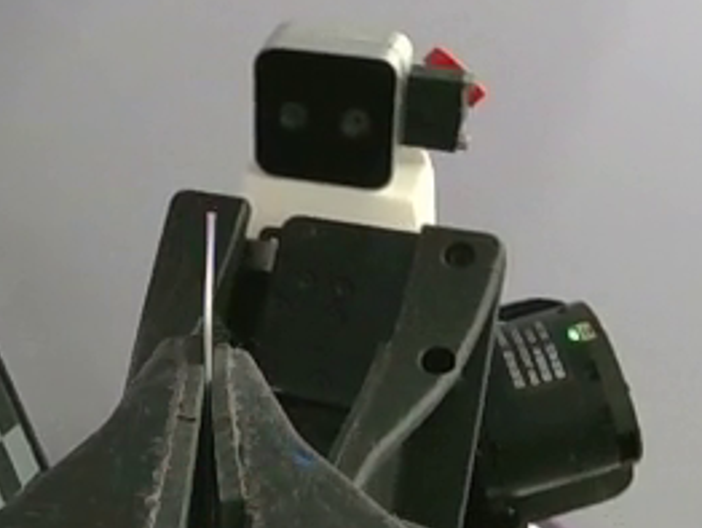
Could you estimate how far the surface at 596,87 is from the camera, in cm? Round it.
~72 centimetres
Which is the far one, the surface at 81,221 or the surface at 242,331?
the surface at 81,221
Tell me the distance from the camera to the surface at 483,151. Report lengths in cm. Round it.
~73 centimetres
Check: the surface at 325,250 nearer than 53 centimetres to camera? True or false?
true
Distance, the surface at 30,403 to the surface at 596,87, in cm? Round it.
~46 centimetres
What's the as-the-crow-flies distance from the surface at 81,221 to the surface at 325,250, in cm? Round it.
~50 centimetres
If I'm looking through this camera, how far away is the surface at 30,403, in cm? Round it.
~77 centimetres
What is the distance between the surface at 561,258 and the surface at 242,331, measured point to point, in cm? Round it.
~49 centimetres
